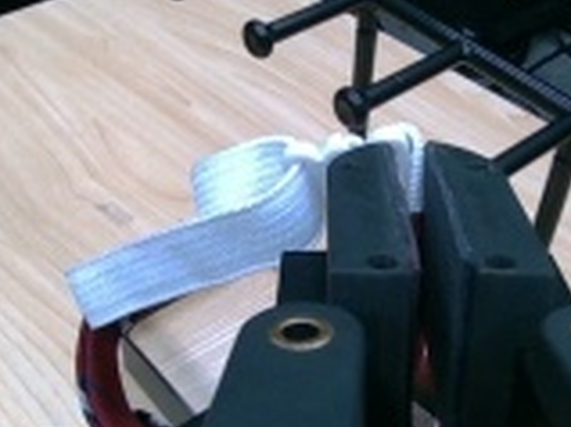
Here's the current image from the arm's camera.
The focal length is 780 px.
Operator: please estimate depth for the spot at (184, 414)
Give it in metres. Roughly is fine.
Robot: Approx. 0.34 metres
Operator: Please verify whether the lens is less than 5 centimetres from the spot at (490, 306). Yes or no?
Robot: No
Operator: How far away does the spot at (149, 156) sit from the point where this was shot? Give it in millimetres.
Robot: Approx. 488 millimetres
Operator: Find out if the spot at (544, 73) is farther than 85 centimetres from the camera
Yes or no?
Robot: Yes
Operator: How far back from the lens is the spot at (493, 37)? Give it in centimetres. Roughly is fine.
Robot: Approx. 167 centimetres
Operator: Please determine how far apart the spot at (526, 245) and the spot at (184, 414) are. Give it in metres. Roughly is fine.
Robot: Approx. 0.28 metres
